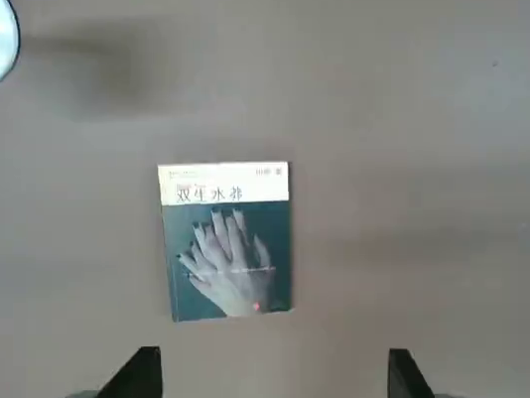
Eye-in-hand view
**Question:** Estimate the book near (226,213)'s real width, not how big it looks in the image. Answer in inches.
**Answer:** 6.4

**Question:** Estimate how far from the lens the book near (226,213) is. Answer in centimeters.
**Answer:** 50.5

